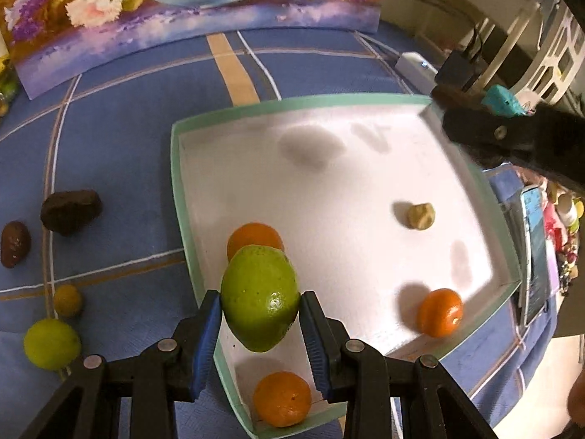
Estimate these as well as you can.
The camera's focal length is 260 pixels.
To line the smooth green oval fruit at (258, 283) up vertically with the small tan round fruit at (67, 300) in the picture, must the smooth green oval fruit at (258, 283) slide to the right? No
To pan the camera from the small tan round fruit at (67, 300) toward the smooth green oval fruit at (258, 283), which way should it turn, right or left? Right
